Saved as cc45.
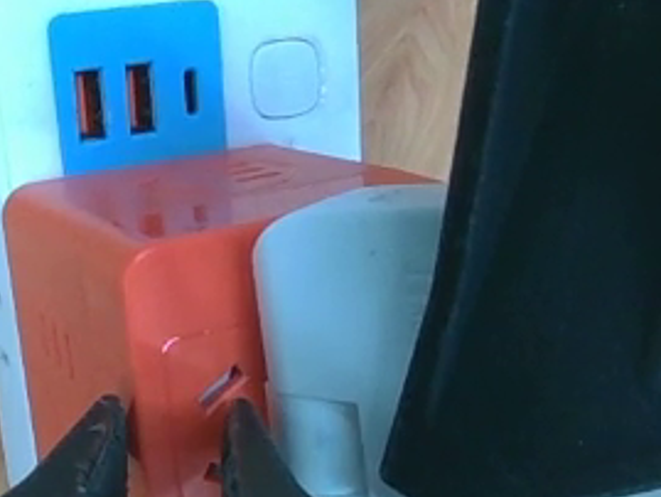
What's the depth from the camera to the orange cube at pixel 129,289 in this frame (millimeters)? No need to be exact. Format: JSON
{"result_mm": 139}

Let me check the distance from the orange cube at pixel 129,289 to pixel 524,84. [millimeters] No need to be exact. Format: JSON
{"result_mm": 64}

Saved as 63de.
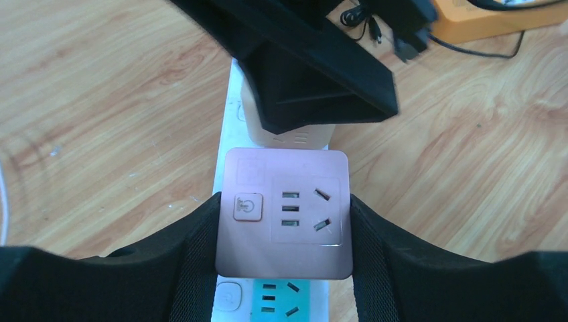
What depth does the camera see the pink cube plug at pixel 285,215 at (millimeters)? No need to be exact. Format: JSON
{"result_mm": 127}

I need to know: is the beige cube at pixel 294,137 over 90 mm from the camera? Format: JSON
{"result": true}

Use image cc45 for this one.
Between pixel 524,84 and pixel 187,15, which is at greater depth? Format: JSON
{"result": "pixel 187,15"}

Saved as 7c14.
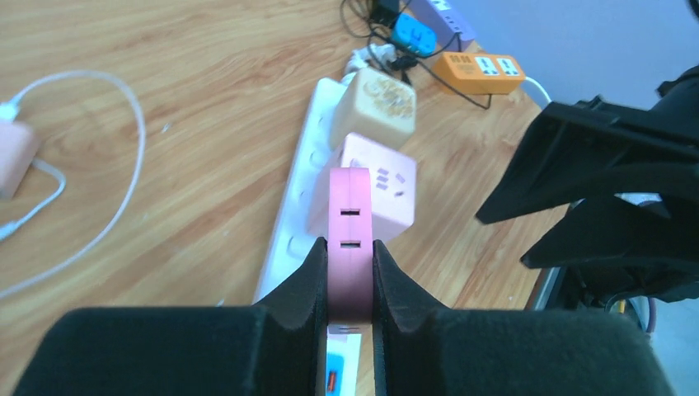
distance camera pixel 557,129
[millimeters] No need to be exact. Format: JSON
{"result_mm": 215}

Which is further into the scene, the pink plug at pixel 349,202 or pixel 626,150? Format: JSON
{"result": "pixel 626,150"}

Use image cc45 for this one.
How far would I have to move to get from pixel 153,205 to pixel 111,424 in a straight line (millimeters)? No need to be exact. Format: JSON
{"result_mm": 41}

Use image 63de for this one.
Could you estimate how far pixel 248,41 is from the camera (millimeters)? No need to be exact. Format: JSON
{"result_mm": 90}

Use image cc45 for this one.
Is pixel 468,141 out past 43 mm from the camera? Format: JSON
{"result": true}

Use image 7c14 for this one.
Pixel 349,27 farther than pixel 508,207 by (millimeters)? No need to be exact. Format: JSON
{"result_mm": 246}

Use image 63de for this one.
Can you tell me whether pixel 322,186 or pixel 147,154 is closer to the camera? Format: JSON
{"result": "pixel 322,186"}

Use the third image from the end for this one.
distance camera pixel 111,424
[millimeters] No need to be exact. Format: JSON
{"result_mm": 129}

